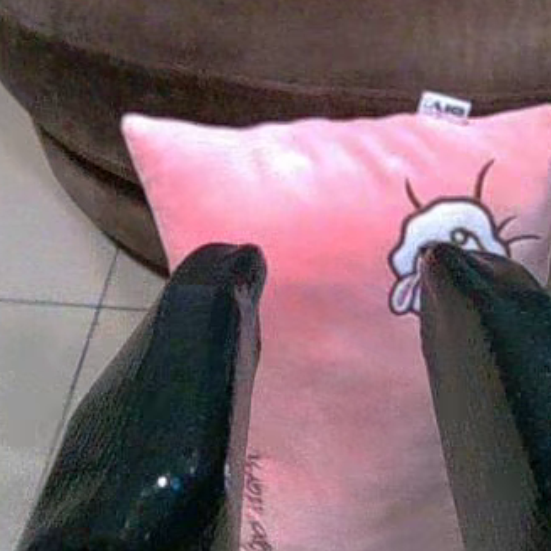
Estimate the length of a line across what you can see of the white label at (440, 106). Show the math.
Real span ≈ 3.0 cm
Endpoints: (419, 101), (468, 113)
Apparent span = √((468 - 419)² + (113 - 101)²) = 50 px
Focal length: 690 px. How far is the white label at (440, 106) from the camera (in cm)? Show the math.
Depth = focal length · real span / apparent span = 690 · 3.0 / 50 = 41.4 cm
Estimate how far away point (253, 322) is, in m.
0.090
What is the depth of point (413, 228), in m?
0.388
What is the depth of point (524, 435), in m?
0.061
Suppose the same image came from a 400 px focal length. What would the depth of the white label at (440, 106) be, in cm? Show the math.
Depth = focal length · real span / apparent span = 400 · 3.0 / 50 = 24.0 cm
